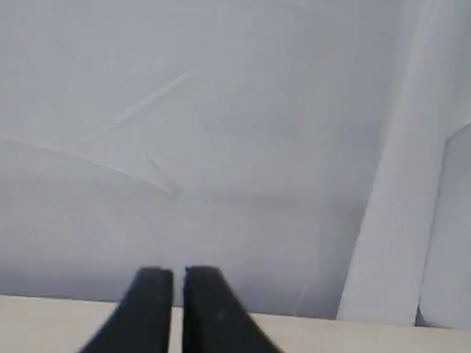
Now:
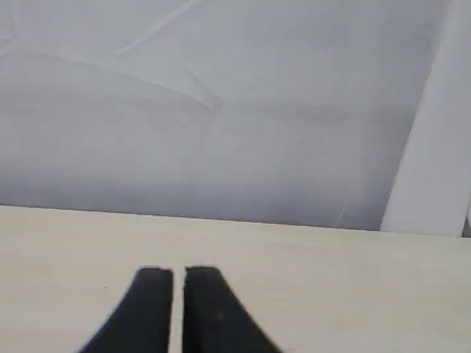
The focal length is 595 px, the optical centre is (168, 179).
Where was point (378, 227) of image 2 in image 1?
[335, 316]
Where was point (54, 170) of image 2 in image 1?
[14, 255]
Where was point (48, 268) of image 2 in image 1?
out of view
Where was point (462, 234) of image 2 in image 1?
[415, 323]
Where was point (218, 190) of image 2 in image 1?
hidden
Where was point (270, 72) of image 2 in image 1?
[228, 163]
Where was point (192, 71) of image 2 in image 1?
[153, 160]
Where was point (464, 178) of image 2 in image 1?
[414, 268]
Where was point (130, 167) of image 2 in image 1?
[91, 253]
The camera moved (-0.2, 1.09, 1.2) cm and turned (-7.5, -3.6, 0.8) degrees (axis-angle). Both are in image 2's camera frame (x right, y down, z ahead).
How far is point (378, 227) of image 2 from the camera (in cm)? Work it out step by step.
In image 1: (335, 316)
Lens distortion: small
Corrected for the turn = (335, 316) rotated by (7.5, 3.6, -0.8) degrees = (374, 235)
Disparity in y = 235 - 227 = 8 px, too small to triangulate
Depth by eye: about 76.7 cm
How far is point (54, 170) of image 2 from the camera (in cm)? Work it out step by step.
In image 1: (14, 255)
Lens distortion: small
Corrected for the turn = (14, 255) rotated by (7.5, 3.6, -0.8) degrees = (55, 178)
Disparity in y = 178 - 170 = 8 px, too small to triangulate
Depth by eye: about 74.5 cm
